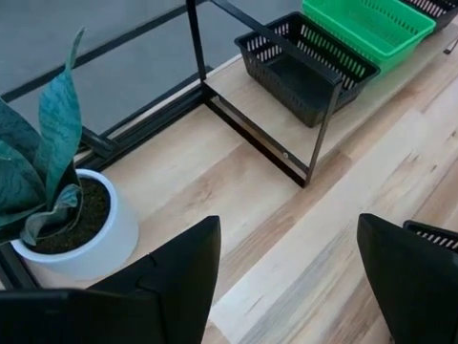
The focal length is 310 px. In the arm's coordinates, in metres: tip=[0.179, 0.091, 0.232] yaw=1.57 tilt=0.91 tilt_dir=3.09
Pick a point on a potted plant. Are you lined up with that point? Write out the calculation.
Potted plant: pixel (35, 204)
Spot straight below the gripper: (255, 322)
Gap right in the picture ≈ -0.181 m
Gap up in the picture ≈ 0.068 m
Picture right, in the arm's axes = (cos(yaw), sin(yaw)) = (cos(1.57), sin(1.57)) = (0.001, 1.000)
Picture up, in the arm's axes = (-sin(yaw), cos(yaw)) = (-1.000, 0.001)
Move = gap right * picture right + gap up * picture up = -0.181 * (0.001, 1.000) + 0.068 * (-1.000, 0.001) = (-0.068, -0.181) m
Goal = tip + move = (0.179, 0.091) + (-0.068, -0.181) = (0.111, -0.090) m
Distance to move = sqrt((-0.068)^2 + (-0.181)^2) = 0.193 m
Lined up (within 0.02 m)? 0.193 >= 0.02, so no
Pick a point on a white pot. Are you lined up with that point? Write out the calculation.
White pot: pixel (93, 261)
Spot straight below the gripper: (255, 322)
Gap right in the picture ≈ -0.160 m
Gap up in the picture ≈ 0.046 m
Picture right, in the arm's axes = (cos(yaw), sin(yaw)) = (cos(1.57), sin(1.57)) = (0.001, 1.000)
Picture up, in the arm's axes = (-sin(yaw), cos(yaw)) = (-1.000, 0.001)
Move = gap right * picture right + gap up * picture up = -0.160 * (0.001, 1.000) + 0.046 * (-1.000, 0.001) = (-0.046, -0.160) m
Goal = tip + move = (0.179, 0.091) + (-0.046, -0.160) = (0.133, -0.069) m
Distance to move = sqrt((-0.046)^2 + (-0.160)^2) = 0.166 m
Lined up (within 0.02 m)? 0.166 >= 0.02, so no
